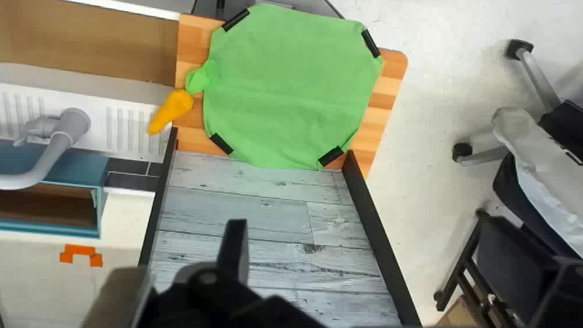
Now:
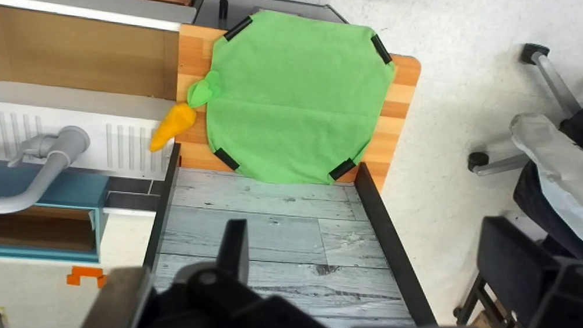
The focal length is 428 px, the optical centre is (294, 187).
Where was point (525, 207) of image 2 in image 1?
[503, 197]
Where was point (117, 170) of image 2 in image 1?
[117, 151]
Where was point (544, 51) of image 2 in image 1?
[529, 47]
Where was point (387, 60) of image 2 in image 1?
[375, 54]
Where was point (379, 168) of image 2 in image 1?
[365, 156]
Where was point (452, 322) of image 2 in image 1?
[432, 306]
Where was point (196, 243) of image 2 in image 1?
[193, 221]
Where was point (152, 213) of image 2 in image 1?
[151, 193]
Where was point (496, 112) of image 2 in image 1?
[481, 105]
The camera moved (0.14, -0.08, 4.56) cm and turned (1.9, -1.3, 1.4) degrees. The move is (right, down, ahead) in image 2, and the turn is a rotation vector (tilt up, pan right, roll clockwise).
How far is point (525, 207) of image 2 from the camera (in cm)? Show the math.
Same point in image 1: (503, 197)
Lens distortion: small
With the camera's turn undone = (503, 197) rotated by (-1.9, 1.3, -1.4) degrees = (516, 206)
Shift in x = 516 - 525 = -9 px, too small to triangulate
Estimated depth ~ 102.7 cm
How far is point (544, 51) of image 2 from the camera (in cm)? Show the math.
Same point in image 1: (529, 47)
Lens distortion: small
With the camera's turn undone = (529, 47) rotated by (-1.9, 1.3, -1.4) degrees = (536, 55)
Shift in x = 536 - 544 = -8 px, too small to triangulate
Estimated depth ~ 123.2 cm
